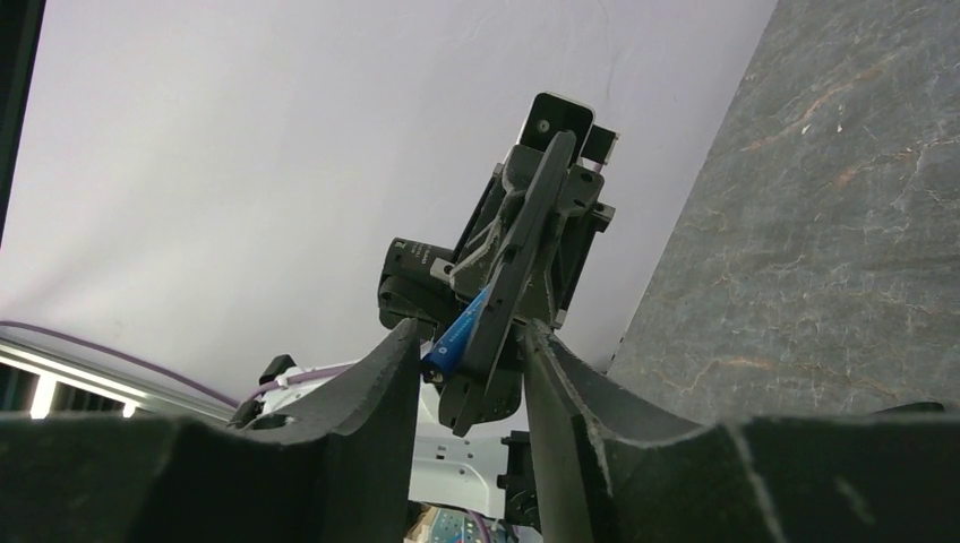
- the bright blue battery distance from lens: 14 cm
